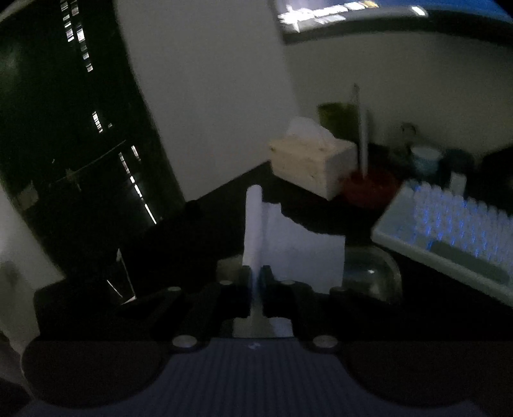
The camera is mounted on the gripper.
Against the pale tissue box @ (317, 168), in depth from the camera, the keyboard @ (460, 235) is closer.
If the robot picked up the pale tissue box @ (317, 168), it would carry it to the keyboard @ (460, 235) by moving it to the right in the frame.
Vertical direction in the photo, the pale tissue box @ (317, 168) to the keyboard @ (460, 235): down.
